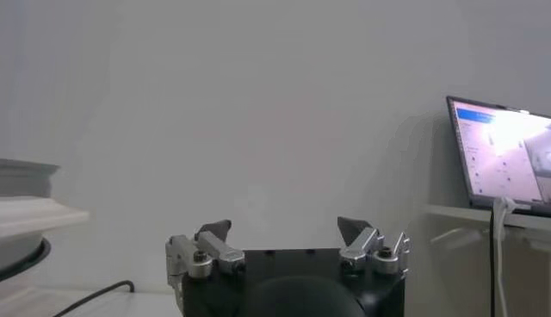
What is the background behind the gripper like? Behind the gripper is a plain, pale grey wall.
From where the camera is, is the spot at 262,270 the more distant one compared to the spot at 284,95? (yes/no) No.
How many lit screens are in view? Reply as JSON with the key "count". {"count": 1}
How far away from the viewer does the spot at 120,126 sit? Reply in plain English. Measured from the camera, the spot at 120,126 is 0.536 m away.
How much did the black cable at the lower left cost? I can't tell from the photo what the cable cost.
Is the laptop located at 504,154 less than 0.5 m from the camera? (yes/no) No.
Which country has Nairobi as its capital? Nairobi is the capital of Kenya.
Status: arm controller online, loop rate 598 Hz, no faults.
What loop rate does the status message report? The reported loop rate is 598 Hz.
